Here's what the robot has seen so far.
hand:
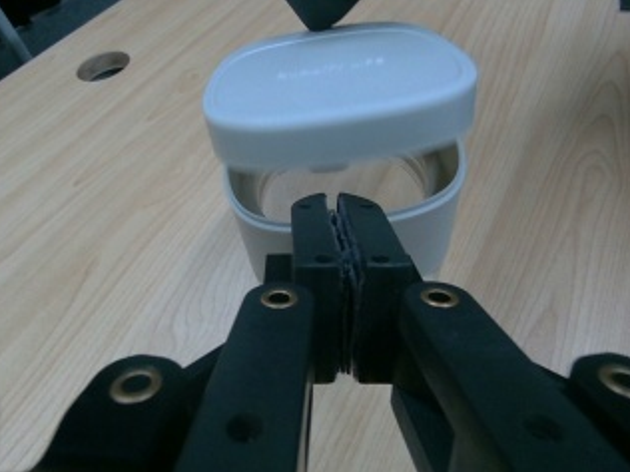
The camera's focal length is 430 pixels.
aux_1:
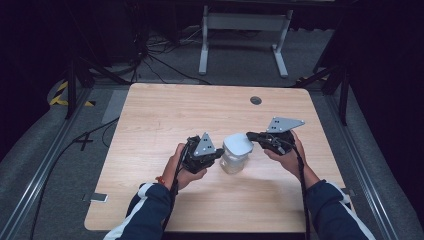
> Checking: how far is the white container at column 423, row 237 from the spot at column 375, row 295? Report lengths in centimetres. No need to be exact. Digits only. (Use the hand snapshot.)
9
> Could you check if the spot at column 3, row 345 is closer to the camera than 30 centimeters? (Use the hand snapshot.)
yes
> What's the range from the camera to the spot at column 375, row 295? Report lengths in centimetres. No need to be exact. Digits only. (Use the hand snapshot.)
8
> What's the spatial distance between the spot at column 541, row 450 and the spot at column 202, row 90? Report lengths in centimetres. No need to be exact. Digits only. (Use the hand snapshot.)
35
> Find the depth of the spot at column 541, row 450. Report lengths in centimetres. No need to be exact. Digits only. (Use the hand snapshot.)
5
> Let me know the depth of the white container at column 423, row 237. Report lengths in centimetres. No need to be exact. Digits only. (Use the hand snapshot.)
17
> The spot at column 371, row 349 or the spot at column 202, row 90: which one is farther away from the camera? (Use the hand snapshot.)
spot at column 202, row 90
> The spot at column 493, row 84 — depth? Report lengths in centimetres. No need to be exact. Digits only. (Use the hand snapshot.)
32
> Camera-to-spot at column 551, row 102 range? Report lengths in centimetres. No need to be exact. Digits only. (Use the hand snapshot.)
30
